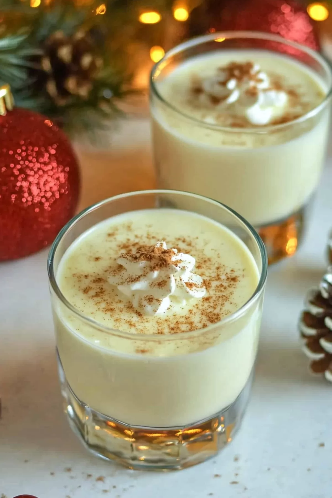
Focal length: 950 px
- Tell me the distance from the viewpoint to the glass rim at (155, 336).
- 339 mm
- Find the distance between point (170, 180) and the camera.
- 478 mm
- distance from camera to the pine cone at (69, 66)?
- 512 mm
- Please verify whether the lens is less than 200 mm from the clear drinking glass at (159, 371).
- No
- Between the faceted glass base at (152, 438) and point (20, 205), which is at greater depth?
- Point (20, 205)
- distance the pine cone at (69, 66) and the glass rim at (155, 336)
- 221 mm
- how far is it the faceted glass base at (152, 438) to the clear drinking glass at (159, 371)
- 45 mm
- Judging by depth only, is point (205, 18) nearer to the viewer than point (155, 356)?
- No
